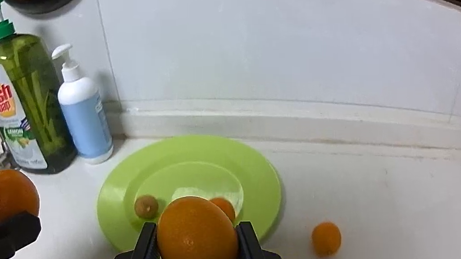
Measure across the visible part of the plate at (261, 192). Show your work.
Real size ≈ 22.4 cm
Opposite edges: (97, 197), (281, 184)
Apparent size = sqrt((281 - 97)^2 + (197 - 184)^2) = 184 px
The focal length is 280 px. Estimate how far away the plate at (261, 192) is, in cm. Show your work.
Distance from the camera = focal length * real size / apparent size = 280 * 22.4 / 184 = 34.1 cm
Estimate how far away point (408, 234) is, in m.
0.248
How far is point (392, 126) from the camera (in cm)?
36.1
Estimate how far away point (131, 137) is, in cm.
46.7
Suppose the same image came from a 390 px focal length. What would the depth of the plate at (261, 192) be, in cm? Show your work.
Distance from the camera = focal length * real size / apparent size = 390 * 22.4 / 184 = 47.5 cm
